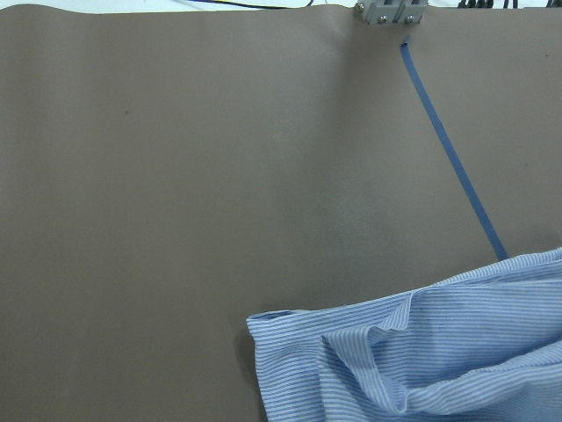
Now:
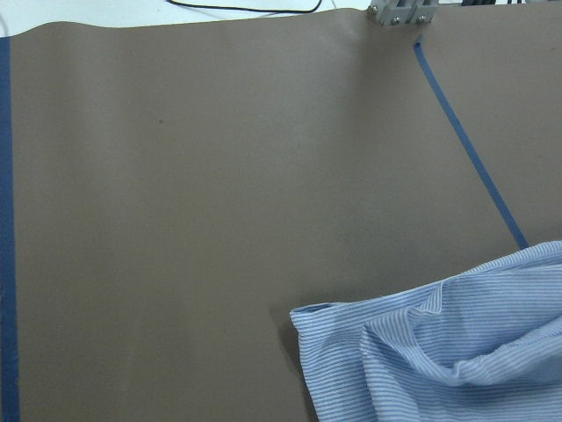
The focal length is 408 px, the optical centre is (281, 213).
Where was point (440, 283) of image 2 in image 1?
[410, 294]
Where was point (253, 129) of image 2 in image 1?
[224, 124]
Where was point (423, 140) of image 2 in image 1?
[404, 143]
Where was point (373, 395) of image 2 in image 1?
[327, 412]
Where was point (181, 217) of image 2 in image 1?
[139, 213]
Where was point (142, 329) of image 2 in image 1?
[87, 330]
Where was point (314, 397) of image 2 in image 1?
[268, 411]
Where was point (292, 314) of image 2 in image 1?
[249, 321]
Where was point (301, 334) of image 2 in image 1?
[257, 343]
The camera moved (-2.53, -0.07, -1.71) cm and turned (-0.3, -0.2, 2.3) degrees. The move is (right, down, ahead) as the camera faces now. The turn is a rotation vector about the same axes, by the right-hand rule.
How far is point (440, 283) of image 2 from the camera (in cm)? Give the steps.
Same point in image 1: (410, 294)
Lens distortion: small
Without the rotation = (410, 294) rotated by (0.3, 0.2, -2.3) degrees = (415, 287)
Shift in x = 415 - 440 = -25 px
Pixels from centre = 415 - 281 = 134 px
Depth = (focal length * move right - pixels from centre * move ahead) / shift = (408 * (-2.53) - 134 * (-1.71)) / (-25) = (-1032.24 - (-229.14)) / (-25) = -803.1 / (-25) = 32.1 cm
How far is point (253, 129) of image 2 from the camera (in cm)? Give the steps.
Same point in image 1: (224, 124)
Lens distortion: small
Without the rotation = (224, 124) rotated by (0.3, 0.2, -2.3) degrees = (222, 124)
Shift in x = 222 - 253 = -31 px
Pixels from centre = 222 - 281 = -59 px
Depth = (focal length * move right - pixels from centre * move ahead) / shift = (408 * (-2.53) - (-59) * (-1.71)) / (-31) = (-1032.24 - 100.89) / (-31) = -1133.13 / (-31) = 36.6 cm
